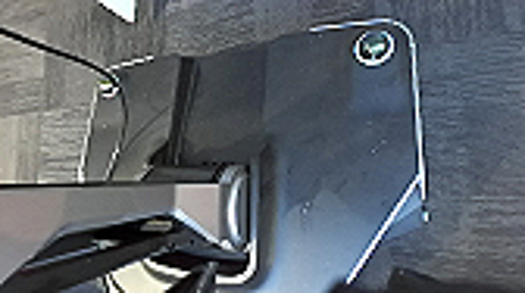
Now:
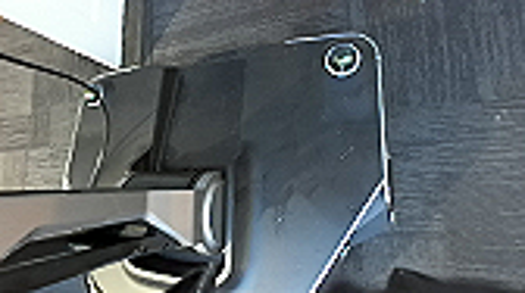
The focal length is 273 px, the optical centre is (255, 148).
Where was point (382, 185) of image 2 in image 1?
[417, 182]
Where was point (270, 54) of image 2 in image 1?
[294, 43]
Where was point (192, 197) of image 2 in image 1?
[217, 191]
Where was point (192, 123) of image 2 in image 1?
[210, 115]
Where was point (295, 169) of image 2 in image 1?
[322, 164]
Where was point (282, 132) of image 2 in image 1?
[308, 124]
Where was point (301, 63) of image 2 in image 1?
[328, 52]
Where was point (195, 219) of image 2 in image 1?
[220, 214]
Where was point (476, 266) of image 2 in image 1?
[505, 265]
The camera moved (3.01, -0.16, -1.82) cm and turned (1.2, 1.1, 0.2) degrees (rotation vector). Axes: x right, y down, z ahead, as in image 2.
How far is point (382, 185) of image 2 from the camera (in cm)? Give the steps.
In image 1: (417, 182)
Lens distortion: small
With the camera's turn undone = (417, 182) rotated by (-1.2, -1.1, -0.2) degrees = (411, 187)
Disparity in x = 411 − 382 = 29 px
Pixels from centre = 411 − 255 = 156 px
Depth = (focal length × move right − pixels from centre × move ahead) ÷ disparity = (273 × 3.01 − 156 × (-1.82)) ÷ 29 = (821.73 − (-283.92)) ÷ 29 = 1105.65 ÷ 29 = 38.1 cm
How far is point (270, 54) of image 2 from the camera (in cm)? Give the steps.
In image 1: (294, 43)
Lens distortion: small
With the camera's turn undone = (294, 43) rotated by (-1.2, -1.1, -0.2) degrees = (288, 50)
Disparity in x = 288 − 270 = 18 px
Pixels from centre = 288 − 255 = 33 px
Depth = (focal length × move right − pixels from centre × move ahead) ÷ disparity = (273 × 3.01 − 33 × (-1.82)) ÷ 18 = (821.73 − (-60.06)) ÷ 18 = 881.79 ÷ 18 = 49.0 cm
